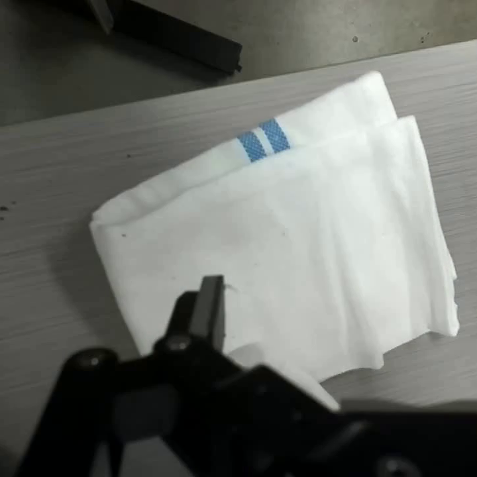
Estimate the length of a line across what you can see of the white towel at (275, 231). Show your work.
Physical size ≈ 15.5 cm
Edges: (232, 141), (342, 371)
Size in the image = √((342 - 232)² + (371 - 141)²) = 255 px
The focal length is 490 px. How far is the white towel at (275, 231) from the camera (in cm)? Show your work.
Distance from the camera = focal length · physical size / size in the image = 490 · 15.5 / 255 = 29.8 cm
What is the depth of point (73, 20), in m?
1.036
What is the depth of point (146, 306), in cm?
26.1
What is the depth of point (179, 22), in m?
1.060
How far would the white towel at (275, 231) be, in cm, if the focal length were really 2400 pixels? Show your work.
Distance from the camera = focal length · physical size / size in the image = 2400 · 15.5 / 255 = 145.9 cm
